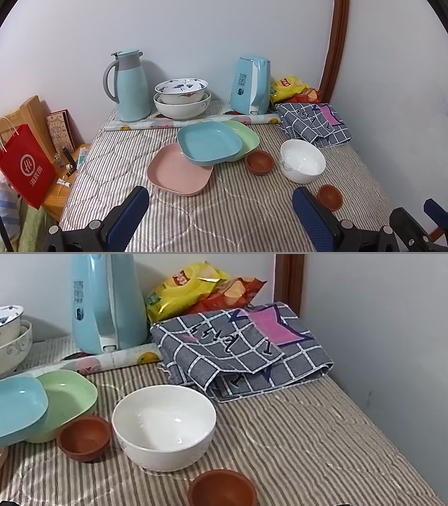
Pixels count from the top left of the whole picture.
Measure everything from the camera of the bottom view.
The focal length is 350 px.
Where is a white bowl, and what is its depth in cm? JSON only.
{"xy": [163, 428], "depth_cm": 45.2}
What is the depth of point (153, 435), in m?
0.446
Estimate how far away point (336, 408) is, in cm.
50.4
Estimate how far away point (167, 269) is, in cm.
73.6
